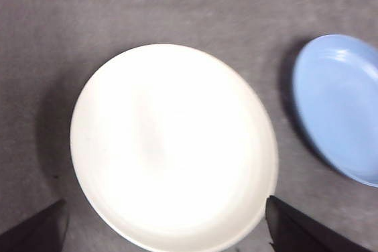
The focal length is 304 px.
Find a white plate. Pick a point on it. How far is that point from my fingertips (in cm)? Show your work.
Where the fingertips would meet: pixel (171, 206), depth: about 12.3 cm
White plate: pixel (172, 150), depth: about 30.7 cm
Forward = object depth - fingertip depth = 30.7 - 12.3 = 18.4 cm
Right of the fingertips: about 0.4 cm
Down from the fingertips: about -1.3 cm
Distance = sqrt(forward^2 + right^2 + down^2) = sqrt(18.4^2 + 0.4^2 + (-1.3)^2) = 18.5 cm
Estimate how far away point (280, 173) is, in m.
0.34
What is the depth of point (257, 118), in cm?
32.8
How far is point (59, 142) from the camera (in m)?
0.28
